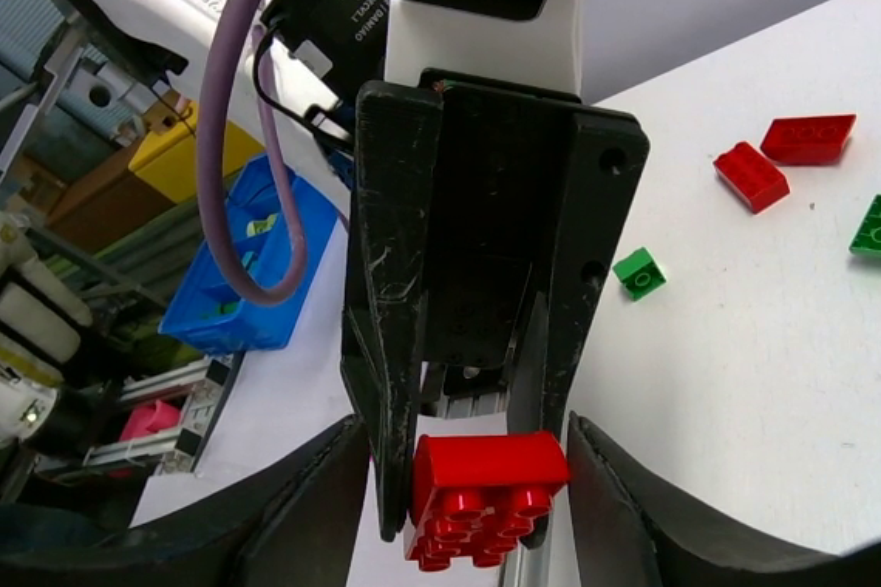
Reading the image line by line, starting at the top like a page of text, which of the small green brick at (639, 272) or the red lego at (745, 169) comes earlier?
The red lego.

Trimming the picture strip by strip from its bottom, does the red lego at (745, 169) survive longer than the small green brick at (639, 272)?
Yes.

